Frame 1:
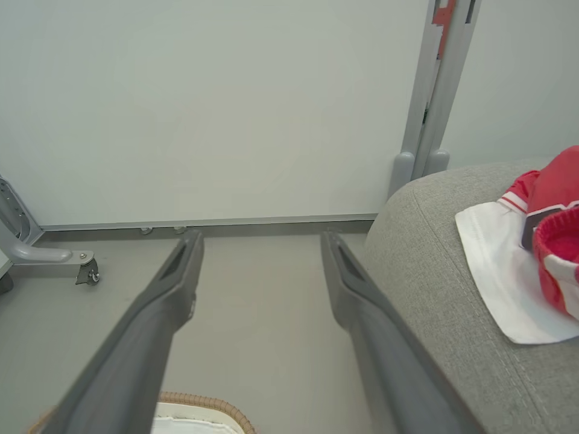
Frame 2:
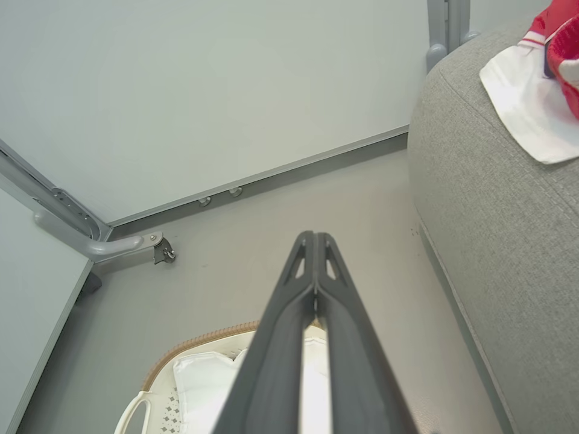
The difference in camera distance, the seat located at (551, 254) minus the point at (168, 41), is -0.360 m.
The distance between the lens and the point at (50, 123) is 0.633 m.
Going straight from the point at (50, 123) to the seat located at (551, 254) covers 0.841 m.
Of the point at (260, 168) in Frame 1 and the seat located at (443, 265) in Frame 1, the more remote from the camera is the point at (260, 168) in Frame 1.
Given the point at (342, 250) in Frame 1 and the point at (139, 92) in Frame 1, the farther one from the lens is the point at (139, 92) in Frame 1.
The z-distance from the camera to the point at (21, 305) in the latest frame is 0.577 m.
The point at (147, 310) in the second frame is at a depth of 0.689 m.
